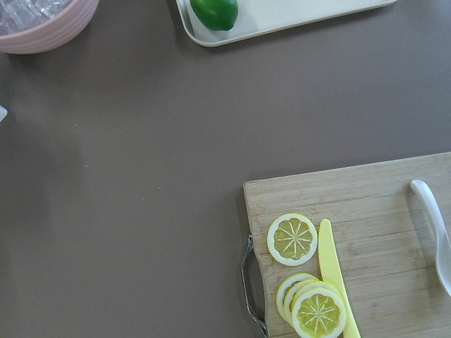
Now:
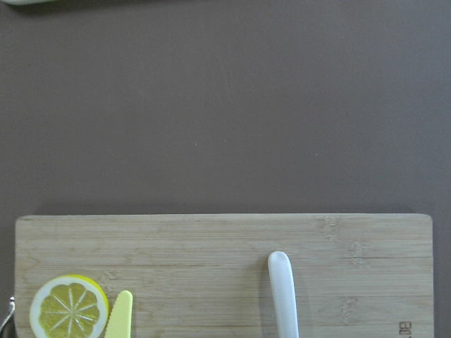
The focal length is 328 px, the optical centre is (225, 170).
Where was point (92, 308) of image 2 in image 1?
[307, 233]
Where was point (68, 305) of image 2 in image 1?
[291, 233]
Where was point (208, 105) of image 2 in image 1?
[344, 96]
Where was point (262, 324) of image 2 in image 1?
[414, 229]
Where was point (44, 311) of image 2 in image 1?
[277, 240]
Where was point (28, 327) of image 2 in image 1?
[266, 253]
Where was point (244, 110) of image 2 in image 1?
[368, 96]
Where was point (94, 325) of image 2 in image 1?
[310, 244]
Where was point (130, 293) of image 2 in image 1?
[328, 220]
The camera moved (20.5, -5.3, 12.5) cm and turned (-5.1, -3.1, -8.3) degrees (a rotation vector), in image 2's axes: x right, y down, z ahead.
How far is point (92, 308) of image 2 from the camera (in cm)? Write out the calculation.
In image 1: (307, 233)
Lens distortion: small
Corrected for the turn = (307, 233) rotated by (5.1, 3.1, 8.3) degrees = (317, 216)
Parallax in x = 317 − 92 = 225 px
Pixels from centre = 317 − 225 = 92 px
Depth = (focal length × move right − pixels from centre × move ahead) ÷ parallax = (328 × 20.5 − 92 × 12.5) ÷ 225 = (6724 − 1150) ÷ 225 = 5574 ÷ 225 = 24.8 cm
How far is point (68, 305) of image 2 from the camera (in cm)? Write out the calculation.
In image 1: (291, 233)
Lens distortion: small
Corrected for the turn = (291, 233) rotated by (5.1, 3.1, 8.3) degrees = (301, 214)
Parallax in x = 301 − 68 = 233 px
Pixels from centre = 301 − 225 = 76 px
Depth = (focal length × move right − pixels from centre × move ahead) ÷ parallax = (328 × 20.5 − 76 × 12.5) ÷ 233 = (6724 − 950) ÷ 233 = 5774 ÷ 233 = 24.8 cm
